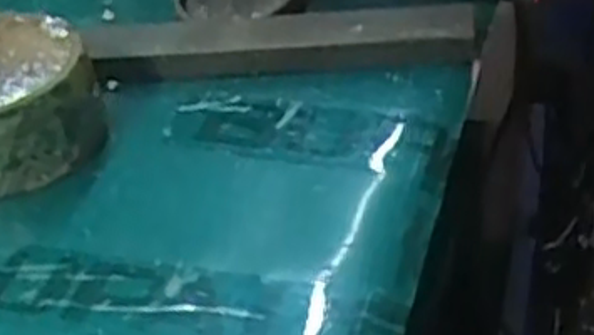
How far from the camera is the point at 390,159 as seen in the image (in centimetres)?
44.8

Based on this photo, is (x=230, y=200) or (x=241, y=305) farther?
(x=230, y=200)

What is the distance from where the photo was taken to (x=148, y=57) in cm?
50.8

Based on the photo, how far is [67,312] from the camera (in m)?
0.407

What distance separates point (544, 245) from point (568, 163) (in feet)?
0.271

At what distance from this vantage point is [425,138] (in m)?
0.460

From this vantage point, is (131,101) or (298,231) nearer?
(298,231)

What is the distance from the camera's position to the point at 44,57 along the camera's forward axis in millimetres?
508

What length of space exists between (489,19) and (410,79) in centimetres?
7.7

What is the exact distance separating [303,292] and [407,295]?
0.040m

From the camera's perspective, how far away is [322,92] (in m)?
0.494

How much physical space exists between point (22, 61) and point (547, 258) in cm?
53.4

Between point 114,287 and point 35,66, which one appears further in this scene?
point 35,66

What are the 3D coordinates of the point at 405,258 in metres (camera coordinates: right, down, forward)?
(0.043, 0.036, 0.409)

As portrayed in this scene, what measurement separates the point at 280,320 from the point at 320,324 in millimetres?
15

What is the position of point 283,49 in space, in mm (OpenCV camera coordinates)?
(-7, -58, 500)

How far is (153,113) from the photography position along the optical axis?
0.496 meters

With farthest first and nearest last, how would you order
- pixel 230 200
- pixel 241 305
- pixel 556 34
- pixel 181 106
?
pixel 556 34, pixel 181 106, pixel 230 200, pixel 241 305

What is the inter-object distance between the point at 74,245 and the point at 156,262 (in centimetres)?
3.8

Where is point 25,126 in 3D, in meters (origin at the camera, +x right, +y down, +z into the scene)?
(-0.117, -0.018, 0.444)

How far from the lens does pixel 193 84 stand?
0.508m

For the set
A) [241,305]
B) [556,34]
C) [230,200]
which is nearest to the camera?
[241,305]

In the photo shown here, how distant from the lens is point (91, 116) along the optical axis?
18.58 inches
